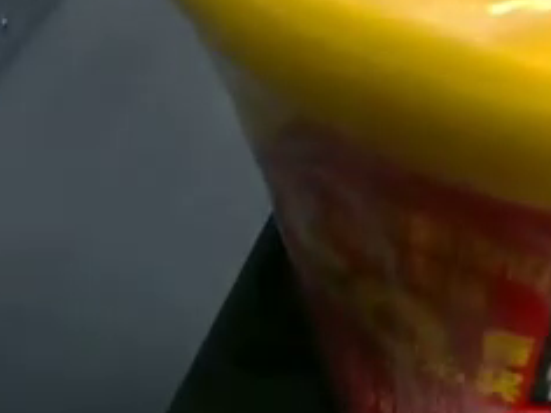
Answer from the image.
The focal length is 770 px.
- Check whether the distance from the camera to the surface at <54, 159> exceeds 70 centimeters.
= No.
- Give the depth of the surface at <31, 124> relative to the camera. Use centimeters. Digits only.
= 33.9
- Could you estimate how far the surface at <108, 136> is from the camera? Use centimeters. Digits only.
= 32.9
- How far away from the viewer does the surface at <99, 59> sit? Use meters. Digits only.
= 0.360
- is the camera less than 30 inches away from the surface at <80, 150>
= Yes.
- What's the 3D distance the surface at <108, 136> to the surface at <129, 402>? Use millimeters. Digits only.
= 118
